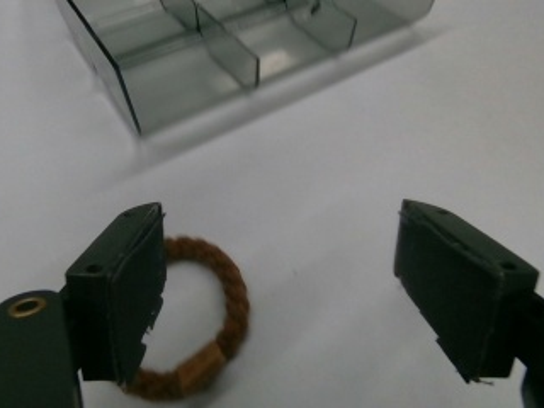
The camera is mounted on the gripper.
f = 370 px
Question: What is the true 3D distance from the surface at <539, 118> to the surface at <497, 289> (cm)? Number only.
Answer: 16.1

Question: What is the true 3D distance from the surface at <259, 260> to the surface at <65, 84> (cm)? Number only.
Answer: 14.9

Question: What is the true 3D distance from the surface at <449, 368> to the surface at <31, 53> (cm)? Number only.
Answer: 26.0

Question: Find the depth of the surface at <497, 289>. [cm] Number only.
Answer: 6.9

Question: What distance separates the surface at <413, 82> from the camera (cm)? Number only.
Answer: 20.2

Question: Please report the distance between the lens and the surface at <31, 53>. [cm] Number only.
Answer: 20.8

